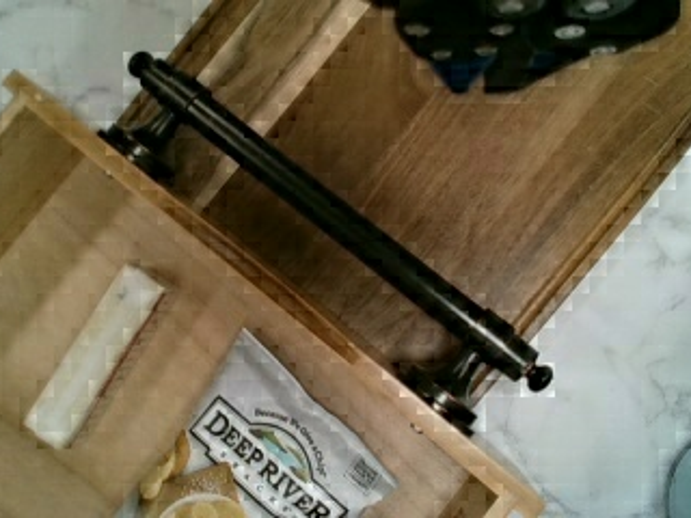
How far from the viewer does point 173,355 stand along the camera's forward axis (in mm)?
441

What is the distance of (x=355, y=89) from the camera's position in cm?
45.3

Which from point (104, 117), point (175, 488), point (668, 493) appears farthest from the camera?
point (104, 117)

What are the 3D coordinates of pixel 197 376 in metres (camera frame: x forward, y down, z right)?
(0.438, 0.077, -0.097)

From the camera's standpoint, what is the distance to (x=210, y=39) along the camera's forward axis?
1.528 ft

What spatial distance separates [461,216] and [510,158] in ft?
0.166

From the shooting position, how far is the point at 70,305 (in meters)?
0.451

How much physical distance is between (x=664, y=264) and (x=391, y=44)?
233mm

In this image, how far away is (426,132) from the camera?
445mm

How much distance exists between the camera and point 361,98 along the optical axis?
45.2 cm

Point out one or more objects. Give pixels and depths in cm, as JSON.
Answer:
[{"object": "open drawer", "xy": [11, 203], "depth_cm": 42.9}, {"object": "cutting board", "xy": [484, 203], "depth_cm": 43.7}, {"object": "drawer handle", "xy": [335, 221], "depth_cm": 37.4}, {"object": "snack bag", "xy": [286, 447], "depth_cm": 39.4}, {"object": "butter", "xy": [96, 357], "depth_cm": 41.3}]

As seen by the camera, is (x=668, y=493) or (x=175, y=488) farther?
(x=668, y=493)

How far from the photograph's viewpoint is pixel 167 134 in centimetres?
39.5

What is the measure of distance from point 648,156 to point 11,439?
45.7 cm

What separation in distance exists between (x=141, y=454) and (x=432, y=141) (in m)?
0.281

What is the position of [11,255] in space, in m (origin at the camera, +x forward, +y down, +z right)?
(0.458, -0.002, -0.227)

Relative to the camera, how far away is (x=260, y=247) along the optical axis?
0.452 meters

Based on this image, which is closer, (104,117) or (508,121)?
(508,121)
